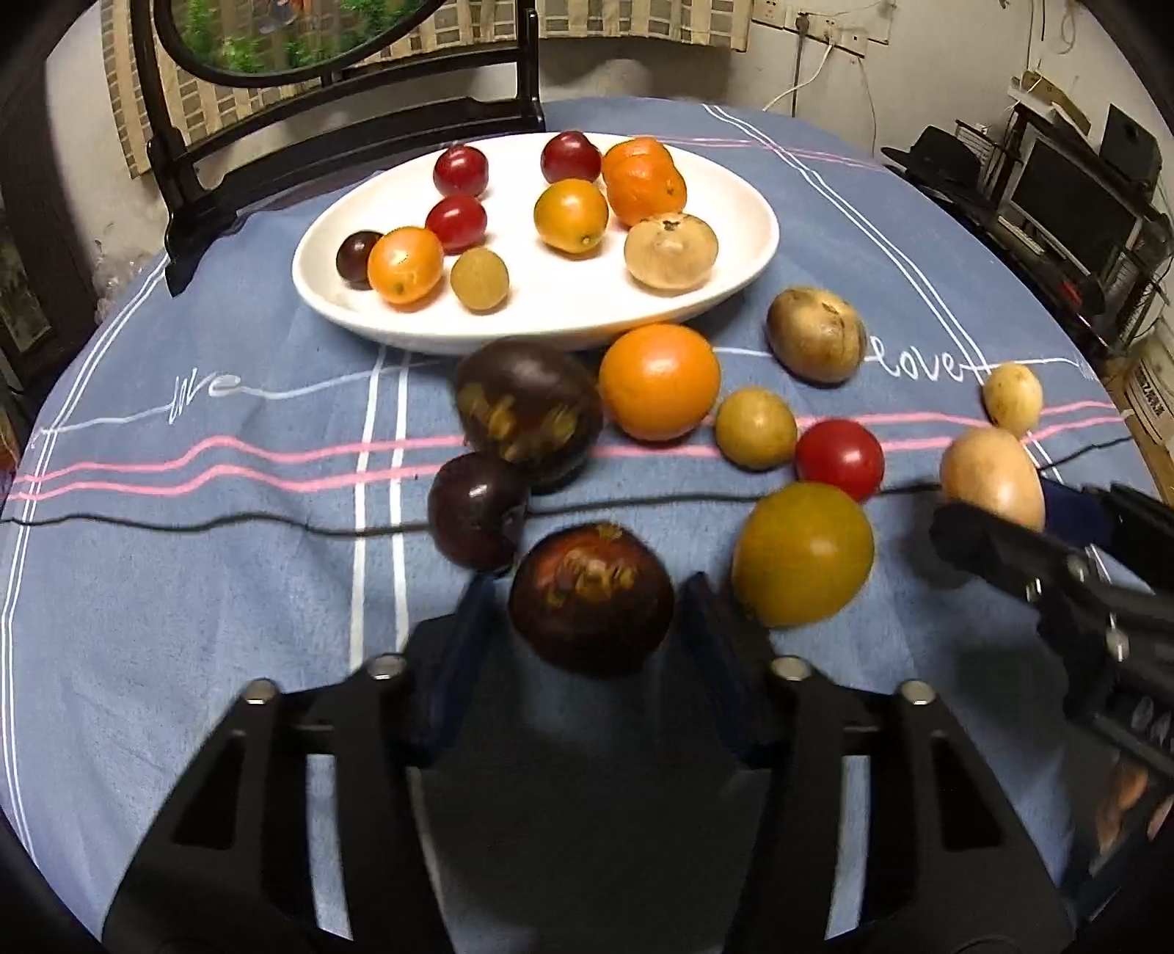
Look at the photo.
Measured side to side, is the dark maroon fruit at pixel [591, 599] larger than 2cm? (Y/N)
Y
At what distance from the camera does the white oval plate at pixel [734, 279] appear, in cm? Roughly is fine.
15cm
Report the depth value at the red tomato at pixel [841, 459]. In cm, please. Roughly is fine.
12cm
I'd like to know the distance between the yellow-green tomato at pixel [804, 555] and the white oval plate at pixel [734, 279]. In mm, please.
106mm
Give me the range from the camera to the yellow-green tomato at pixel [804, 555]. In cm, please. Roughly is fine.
10cm
